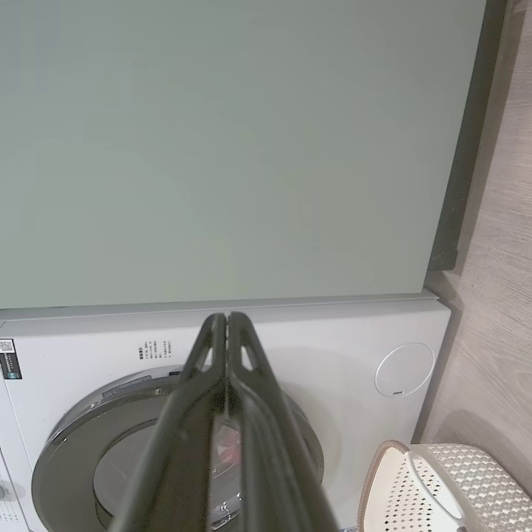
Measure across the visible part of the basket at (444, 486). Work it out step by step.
Physical size: about 24.4 cm
Opposite edges: (364, 486), (519, 486)
Size in pixels = 519 - 364 = 155 px
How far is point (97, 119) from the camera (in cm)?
43.3
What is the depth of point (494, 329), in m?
0.563
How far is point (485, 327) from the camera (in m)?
0.580
